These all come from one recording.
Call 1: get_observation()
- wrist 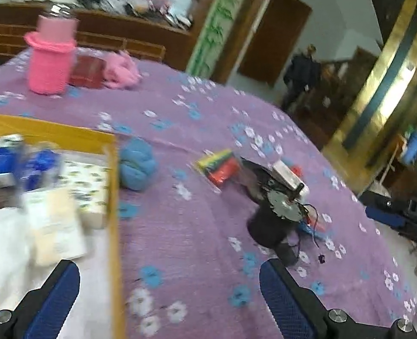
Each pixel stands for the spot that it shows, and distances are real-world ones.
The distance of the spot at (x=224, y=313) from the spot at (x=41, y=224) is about 0.188 m.
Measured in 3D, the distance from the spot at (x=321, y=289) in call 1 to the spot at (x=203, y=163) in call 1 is 0.255 m.
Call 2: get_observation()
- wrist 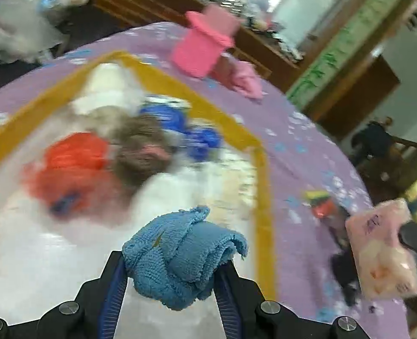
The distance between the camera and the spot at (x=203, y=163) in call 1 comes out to 0.410 m.
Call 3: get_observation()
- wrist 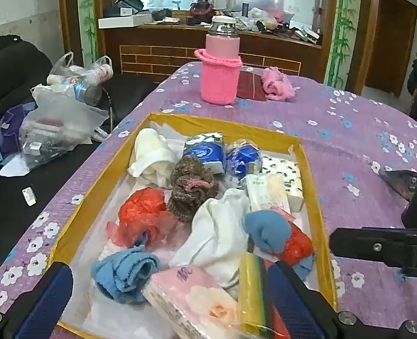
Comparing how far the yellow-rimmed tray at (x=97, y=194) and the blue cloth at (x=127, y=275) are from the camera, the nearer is the blue cloth.
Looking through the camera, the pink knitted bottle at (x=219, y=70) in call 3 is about 0.512 m away.
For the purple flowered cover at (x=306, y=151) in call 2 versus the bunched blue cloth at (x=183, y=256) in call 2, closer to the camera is the bunched blue cloth.
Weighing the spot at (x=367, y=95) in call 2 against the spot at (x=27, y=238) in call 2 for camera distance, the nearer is the spot at (x=27, y=238) in call 2.
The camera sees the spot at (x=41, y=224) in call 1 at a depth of 0.185 m.
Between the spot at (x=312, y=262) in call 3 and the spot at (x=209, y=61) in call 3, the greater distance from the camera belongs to the spot at (x=209, y=61) in call 3.
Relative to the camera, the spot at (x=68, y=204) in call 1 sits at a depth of 0.210 m.
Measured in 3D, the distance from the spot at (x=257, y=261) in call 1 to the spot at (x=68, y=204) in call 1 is 0.223 m.
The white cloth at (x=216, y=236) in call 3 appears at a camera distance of 0.236 m.
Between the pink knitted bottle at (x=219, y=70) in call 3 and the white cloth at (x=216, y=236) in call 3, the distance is 0.379 m.
